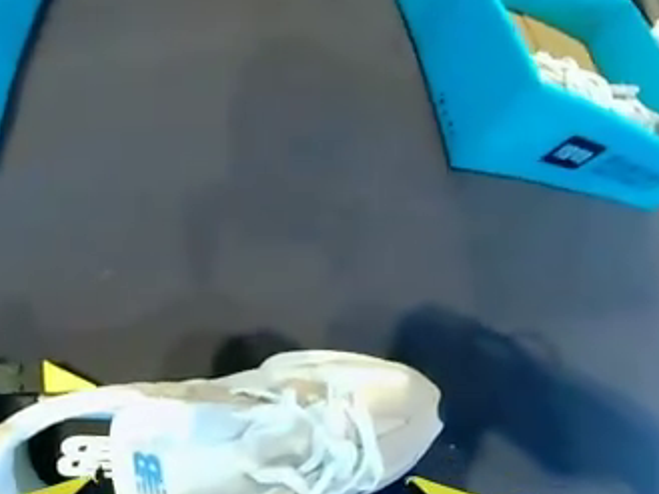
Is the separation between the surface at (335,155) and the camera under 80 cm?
Yes
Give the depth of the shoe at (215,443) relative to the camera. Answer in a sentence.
The shoe at (215,443) lies at roughly 18.3 cm from the camera.
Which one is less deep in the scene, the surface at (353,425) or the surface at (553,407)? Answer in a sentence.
The surface at (353,425) and the surface at (553,407) differ in depth, and the closer of them is the surface at (353,425).
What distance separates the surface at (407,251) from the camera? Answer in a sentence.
The depth of the surface at (407,251) is 34.4 cm.
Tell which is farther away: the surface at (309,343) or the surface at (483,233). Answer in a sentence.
Given the surface at (309,343) and the surface at (483,233), the farther one from the lens is the surface at (483,233).
